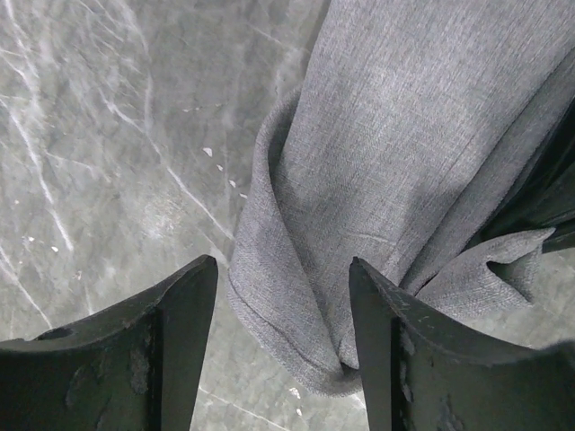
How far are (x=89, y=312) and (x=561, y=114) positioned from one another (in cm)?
26.4

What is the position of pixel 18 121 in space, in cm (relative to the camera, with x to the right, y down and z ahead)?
(-15.0, -5.2, 21.9)

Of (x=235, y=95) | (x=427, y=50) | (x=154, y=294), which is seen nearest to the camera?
(x=154, y=294)

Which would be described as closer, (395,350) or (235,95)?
(395,350)

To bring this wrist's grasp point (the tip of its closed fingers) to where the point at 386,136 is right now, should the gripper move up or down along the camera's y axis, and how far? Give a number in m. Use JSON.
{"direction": "up", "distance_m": 0.054}

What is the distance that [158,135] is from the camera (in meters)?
0.21

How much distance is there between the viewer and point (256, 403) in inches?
8.96

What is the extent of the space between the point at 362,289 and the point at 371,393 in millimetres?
29

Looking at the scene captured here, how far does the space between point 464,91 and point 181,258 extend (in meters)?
0.16

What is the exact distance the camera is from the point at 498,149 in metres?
0.17

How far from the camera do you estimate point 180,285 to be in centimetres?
10.7

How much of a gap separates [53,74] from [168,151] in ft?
0.25

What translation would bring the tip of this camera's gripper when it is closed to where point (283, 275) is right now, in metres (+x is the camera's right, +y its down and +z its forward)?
(0.001, 0.008, 0.021)

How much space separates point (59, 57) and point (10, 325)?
0.17 meters

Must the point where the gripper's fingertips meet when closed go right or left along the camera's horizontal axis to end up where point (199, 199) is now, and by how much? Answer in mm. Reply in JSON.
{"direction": "left", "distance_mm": 45}

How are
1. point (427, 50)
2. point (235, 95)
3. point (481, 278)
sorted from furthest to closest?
point (235, 95)
point (427, 50)
point (481, 278)

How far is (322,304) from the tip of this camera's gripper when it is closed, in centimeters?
4.5

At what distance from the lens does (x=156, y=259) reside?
0.22m

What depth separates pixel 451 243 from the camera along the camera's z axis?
0.591ft

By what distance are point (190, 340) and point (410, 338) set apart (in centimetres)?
6.5

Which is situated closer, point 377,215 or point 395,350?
point 395,350

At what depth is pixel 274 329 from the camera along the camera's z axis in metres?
0.17

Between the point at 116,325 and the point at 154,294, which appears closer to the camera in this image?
the point at 116,325

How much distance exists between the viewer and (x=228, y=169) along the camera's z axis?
0.21 metres

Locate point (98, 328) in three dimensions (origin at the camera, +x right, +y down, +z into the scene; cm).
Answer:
(-3.9, 2.3, 7.9)

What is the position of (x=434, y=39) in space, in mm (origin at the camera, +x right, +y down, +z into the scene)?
(62, -75, 162)

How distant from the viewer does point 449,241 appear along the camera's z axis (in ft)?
0.59
